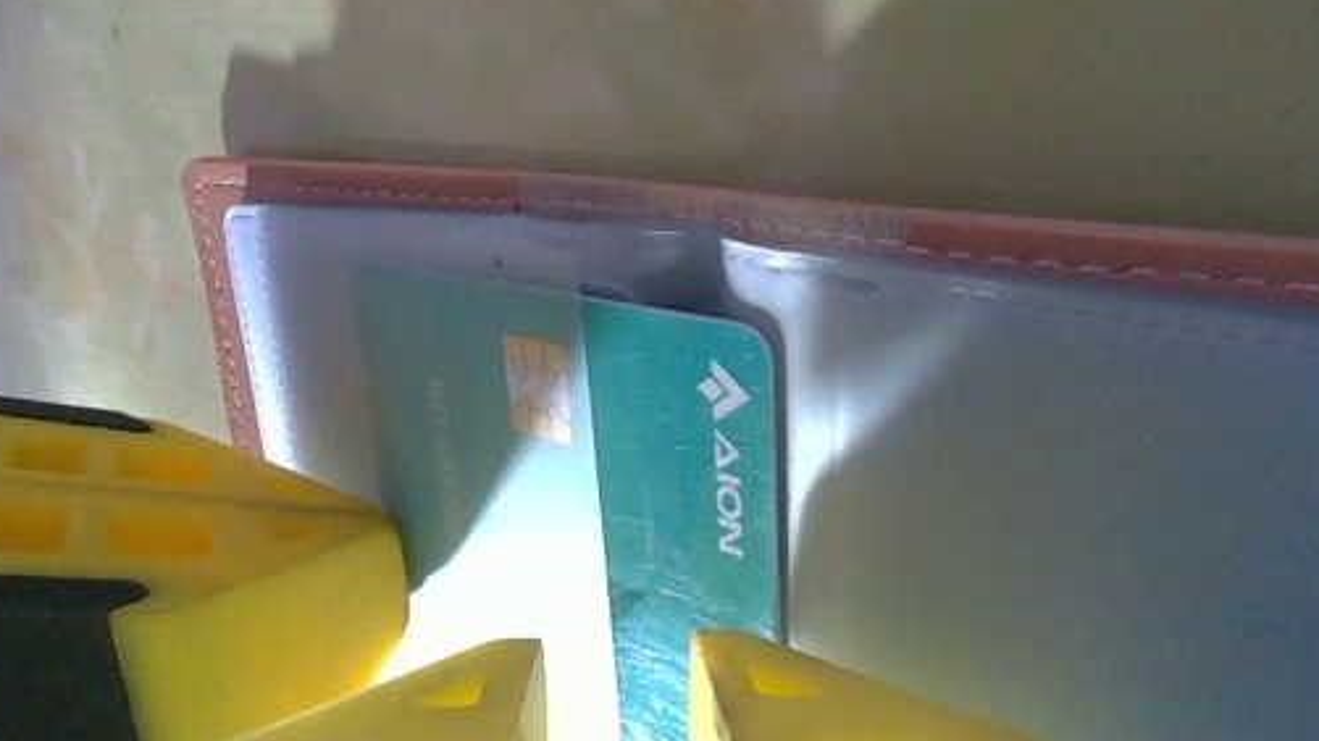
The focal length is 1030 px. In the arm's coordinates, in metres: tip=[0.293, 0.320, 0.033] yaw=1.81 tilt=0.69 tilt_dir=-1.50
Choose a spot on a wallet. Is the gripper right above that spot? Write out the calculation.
Wallet: at (1107, 497)
Where the gripper would land: (692, 617)
Gap right in the picture ≈ 0.034 m
Gap up in the picture ≈ 0.023 m
Picture right, in the arm's axes = (cos(yaw), sin(yaw)) = (cos(1.81), sin(1.81)) = (-0.237, 0.972)
Picture up, in the arm's axes = (-sin(yaw), cos(yaw)) = (-0.972, -0.237)
Move = gap right · picture right + gap up · picture up = 0.034 · (-0.237, 0.972) + 0.023 · (-0.972, -0.237) = (-0.030, 0.028) m
Target = tip + move = (0.293, 0.320) + (-0.030, 0.028) = (0.263, 0.348) m
Distance to move = √((-0.030)² + 0.028²) = 0.041 m
Lined up (within 0.02 m)? 0.041 ≥ 0.02, so no
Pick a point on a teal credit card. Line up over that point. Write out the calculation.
Teal credit card: at (595, 437)
Where the gripper would land: (692, 617)
Gap right in the picture ≈ -0.010 m
Gap up in the picture ≈ 0.017 m
Picture right, in the arm's axes = (cos(yaw), sin(yaw)) = (cos(1.81), sin(1.81)) = (-0.237, 0.972)
Picture up, in the arm's axes = (-sin(yaw), cos(yaw)) = (-0.972, -0.237)
Move = gap right · picture right + gap up · picture up = -0.010 · (-0.237, 0.972) + 0.017 · (-0.972, -0.237) = (-0.014, -0.014) m
Target = tip + move = (0.293, 0.320) + (-0.014, -0.014) = (0.279, 0.306) m
Distance to move = √((-0.014)² + (-0.014)²) = 0.01980 m
Lined up already (within 0.02 m)? 0.01980 < 0.02, so yes
